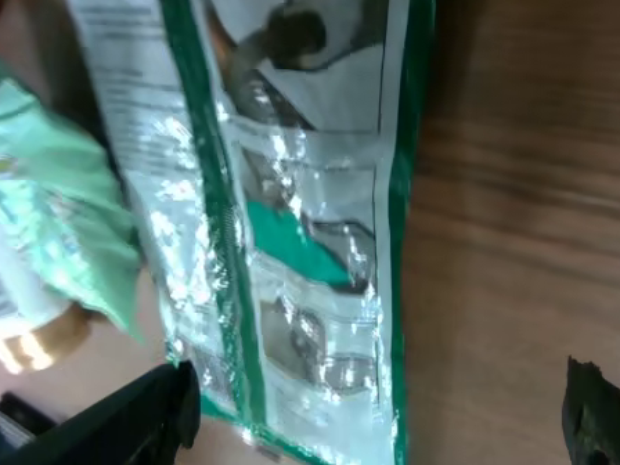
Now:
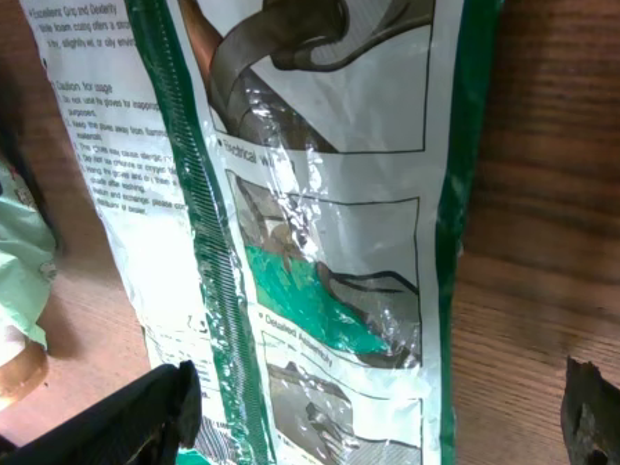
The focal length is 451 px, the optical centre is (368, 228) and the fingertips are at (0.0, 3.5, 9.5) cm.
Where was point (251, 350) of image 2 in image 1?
[247, 291]
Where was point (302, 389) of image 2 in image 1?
[286, 319]
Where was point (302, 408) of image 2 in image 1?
[286, 335]
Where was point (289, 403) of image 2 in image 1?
[276, 331]
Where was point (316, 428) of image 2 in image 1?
[297, 350]
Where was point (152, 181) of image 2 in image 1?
[173, 150]
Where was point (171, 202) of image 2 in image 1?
[187, 167]
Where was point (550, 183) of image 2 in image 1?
[483, 153]
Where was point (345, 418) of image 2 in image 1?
[319, 338]
